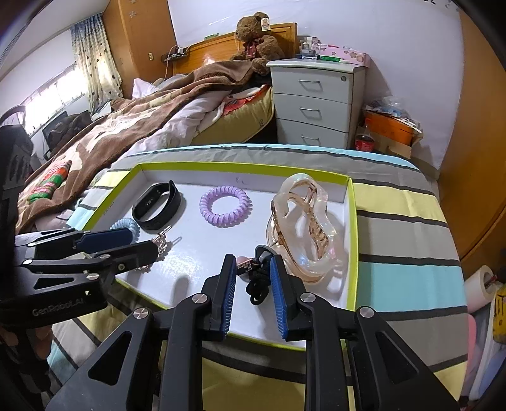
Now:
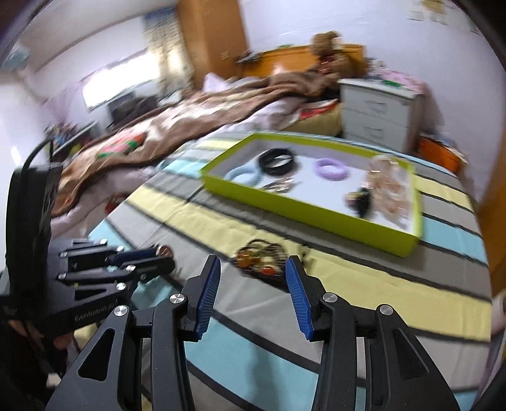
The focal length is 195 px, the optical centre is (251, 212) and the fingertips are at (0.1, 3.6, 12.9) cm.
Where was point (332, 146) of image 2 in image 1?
[228, 167]
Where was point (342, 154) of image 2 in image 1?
[244, 175]
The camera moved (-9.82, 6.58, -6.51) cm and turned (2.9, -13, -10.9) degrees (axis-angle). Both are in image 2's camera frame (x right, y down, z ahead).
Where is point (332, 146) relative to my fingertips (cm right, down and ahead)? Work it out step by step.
Same point in image 1: (228, 167)
Lens distortion: too large to triangulate
Depth ≈ 27.5 cm
Right of the camera ≈ 12.7 cm
Down from the camera ≈ -10.3 cm
Offset = (right, down, depth) - fingertips = (12.7, -10.3, 27.5) - (0.1, 3.6, 12.9) = (12.6, -13.9, 14.6) cm
Between the fingers? no
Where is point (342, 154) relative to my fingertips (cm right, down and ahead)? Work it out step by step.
Same point in image 1: (244, 175)
Lens distortion: too large to triangulate
Depth ≈ 27.1 cm
Right of the camera ≈ 14.2 cm
Down from the camera ≈ -9.1 cm
Offset = (right, down, depth) - fingertips = (14.2, -9.1, 27.1) - (0.1, 3.6, 12.9) = (14.1, -12.7, 14.2) cm
Between the fingers? no
